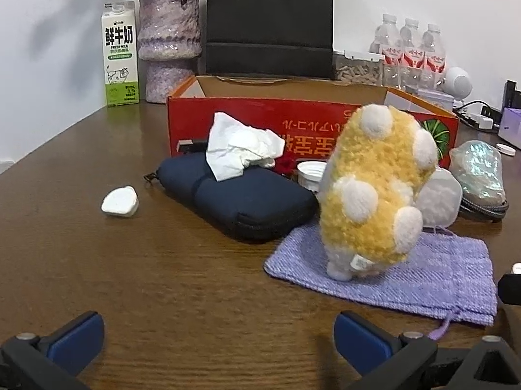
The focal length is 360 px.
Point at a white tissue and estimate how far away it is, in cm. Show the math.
Location: (235, 146)
Endpoints: (207, 142), (272, 166)
Size in pixels = √((272 - 207)² + (166 - 142)²) = 69 px
True size ≈ 5.5 cm
Distance from the camera = focal length · true size / size in pixels = 360 · 5.5 / 69 = 28.7 cm
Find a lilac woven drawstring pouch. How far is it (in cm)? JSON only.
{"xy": [445, 282], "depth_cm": 18.3}
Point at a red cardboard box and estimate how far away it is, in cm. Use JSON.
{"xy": [307, 114], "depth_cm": 34.5}
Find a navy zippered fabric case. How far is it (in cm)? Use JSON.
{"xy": [259, 205], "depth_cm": 23.8}
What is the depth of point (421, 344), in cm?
8.7
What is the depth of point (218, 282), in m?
0.209
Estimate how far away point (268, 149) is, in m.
0.281
